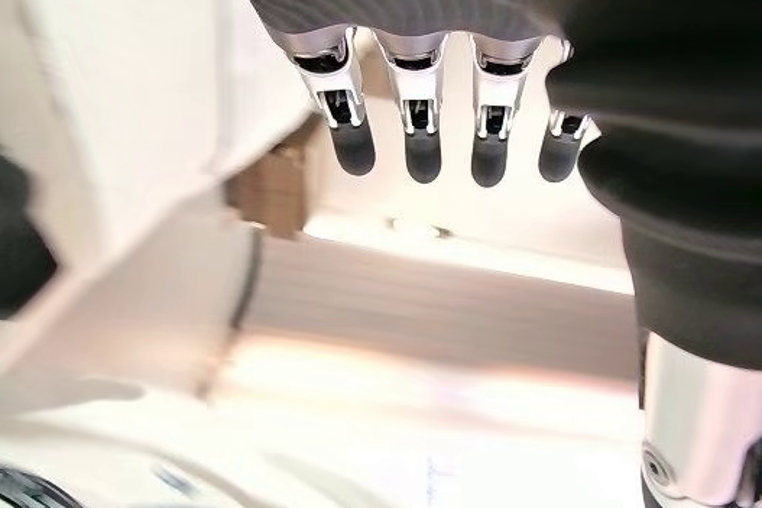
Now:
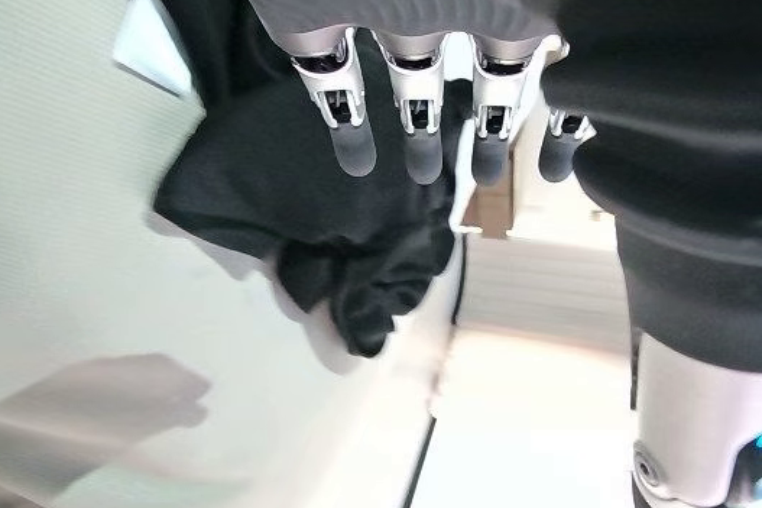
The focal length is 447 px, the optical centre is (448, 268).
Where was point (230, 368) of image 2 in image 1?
out of view
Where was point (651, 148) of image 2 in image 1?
on the gripper
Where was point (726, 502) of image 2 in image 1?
on the gripper
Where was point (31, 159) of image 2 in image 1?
out of view
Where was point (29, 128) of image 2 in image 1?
out of view
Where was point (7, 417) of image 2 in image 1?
out of view
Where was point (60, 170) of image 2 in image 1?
out of view
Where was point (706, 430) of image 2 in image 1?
on the gripper
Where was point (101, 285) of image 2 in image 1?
out of view
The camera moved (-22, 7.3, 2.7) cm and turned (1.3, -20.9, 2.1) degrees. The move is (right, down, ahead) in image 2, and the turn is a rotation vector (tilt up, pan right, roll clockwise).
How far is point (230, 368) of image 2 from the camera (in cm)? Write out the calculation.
In image 1: out of view, so can't triangulate
Depth by eye ~ 30.3 cm
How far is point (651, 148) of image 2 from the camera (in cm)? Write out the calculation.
In image 1: it moves with the camera, so can't triangulate
Depth by eye ~ 5.7 cm
